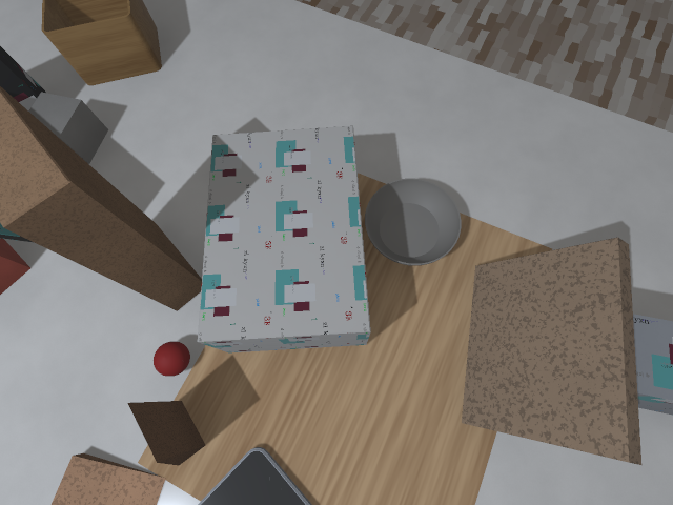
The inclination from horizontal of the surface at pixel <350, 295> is 0°.
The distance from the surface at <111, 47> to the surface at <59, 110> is 0.093 metres.
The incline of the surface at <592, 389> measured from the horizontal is 57°.
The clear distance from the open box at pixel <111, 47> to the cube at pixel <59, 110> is 0.052 metres.
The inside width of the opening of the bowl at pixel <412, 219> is 0.083 metres.
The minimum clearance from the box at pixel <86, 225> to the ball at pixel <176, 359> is 0.029 metres.
